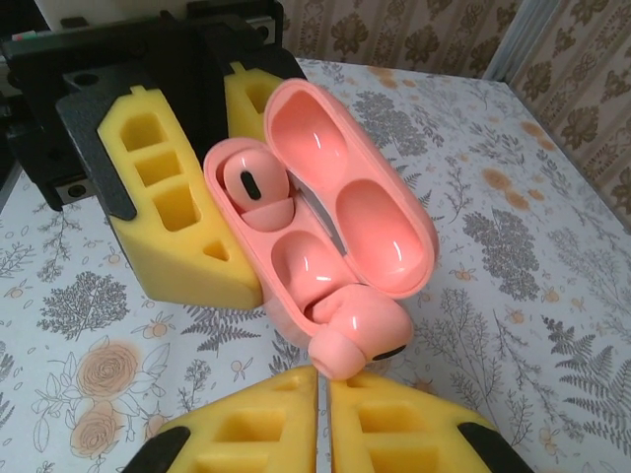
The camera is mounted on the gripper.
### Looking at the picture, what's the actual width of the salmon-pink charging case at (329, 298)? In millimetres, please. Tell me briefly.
Something like 40 millimetres.

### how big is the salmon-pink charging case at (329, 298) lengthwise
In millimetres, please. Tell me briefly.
Best guess, 65 millimetres.

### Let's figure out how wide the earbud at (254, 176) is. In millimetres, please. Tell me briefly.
15 millimetres

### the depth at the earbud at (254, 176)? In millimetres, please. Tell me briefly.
90 millimetres from the camera.

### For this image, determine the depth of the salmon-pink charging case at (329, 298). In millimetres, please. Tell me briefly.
The salmon-pink charging case at (329, 298) sits about 89 millimetres away.

